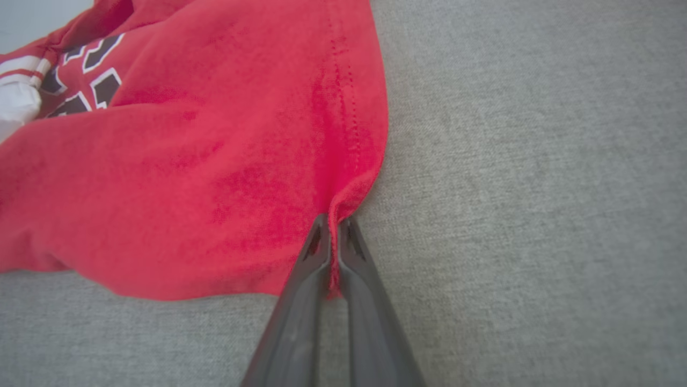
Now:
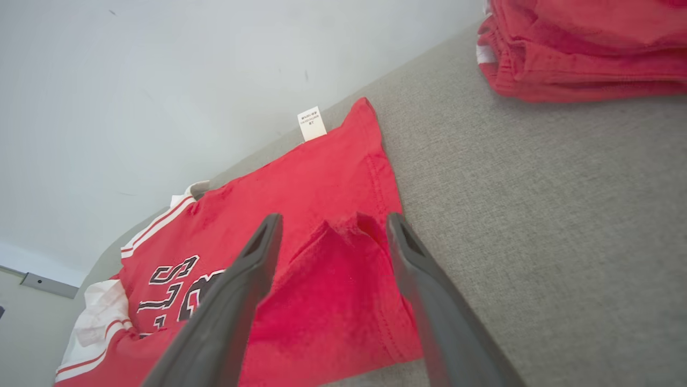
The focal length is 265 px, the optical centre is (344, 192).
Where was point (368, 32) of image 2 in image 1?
out of view
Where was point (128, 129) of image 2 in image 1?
out of view
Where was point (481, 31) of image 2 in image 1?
out of view
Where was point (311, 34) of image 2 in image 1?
out of view
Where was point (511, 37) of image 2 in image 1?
out of view
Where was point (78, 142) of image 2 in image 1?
out of view
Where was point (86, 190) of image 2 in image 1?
out of view
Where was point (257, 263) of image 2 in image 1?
on the gripper
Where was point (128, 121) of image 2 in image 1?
out of view
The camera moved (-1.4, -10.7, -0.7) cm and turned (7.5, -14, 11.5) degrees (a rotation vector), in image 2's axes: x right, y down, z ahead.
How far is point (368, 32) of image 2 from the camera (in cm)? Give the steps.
In image 1: out of view, so can't triangulate
Depth ≈ 40.1 cm
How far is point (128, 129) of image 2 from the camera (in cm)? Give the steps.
In image 1: out of view, so can't triangulate
Depth ≈ 49.8 cm
